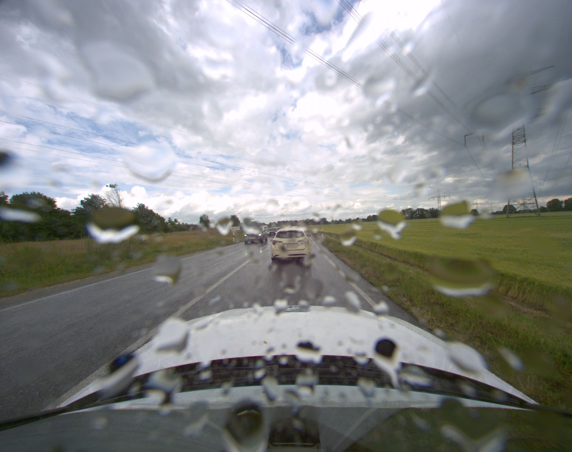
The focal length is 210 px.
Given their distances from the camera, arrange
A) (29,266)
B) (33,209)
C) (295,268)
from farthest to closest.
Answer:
(33,209), (295,268), (29,266)

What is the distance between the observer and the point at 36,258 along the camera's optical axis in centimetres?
293

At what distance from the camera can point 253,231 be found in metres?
21.6

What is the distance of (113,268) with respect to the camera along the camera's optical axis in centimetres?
907

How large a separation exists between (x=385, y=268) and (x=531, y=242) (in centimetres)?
1637

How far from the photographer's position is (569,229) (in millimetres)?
24637

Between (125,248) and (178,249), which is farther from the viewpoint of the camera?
(178,249)

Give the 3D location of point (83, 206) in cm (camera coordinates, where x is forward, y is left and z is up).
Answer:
(6399, 6180, 529)

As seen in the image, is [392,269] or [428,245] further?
[428,245]

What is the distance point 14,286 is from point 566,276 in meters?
11.4

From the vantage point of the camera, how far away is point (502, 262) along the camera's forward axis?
8.34m

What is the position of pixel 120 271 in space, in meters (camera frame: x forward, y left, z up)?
(8.37, 6.64, -1.80)

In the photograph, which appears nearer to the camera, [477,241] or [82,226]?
[477,241]

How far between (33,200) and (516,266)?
76084 mm

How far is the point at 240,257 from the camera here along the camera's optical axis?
10.8m

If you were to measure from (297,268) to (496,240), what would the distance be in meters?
19.5

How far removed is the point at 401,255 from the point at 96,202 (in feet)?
282

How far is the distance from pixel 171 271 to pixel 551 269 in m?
12.8

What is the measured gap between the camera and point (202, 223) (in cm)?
6588

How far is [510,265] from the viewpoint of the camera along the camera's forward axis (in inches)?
301

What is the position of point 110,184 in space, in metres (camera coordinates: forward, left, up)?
(76.60, 64.27, 14.13)

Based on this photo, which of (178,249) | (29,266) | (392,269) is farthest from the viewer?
(178,249)

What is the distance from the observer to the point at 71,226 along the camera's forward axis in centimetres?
5001
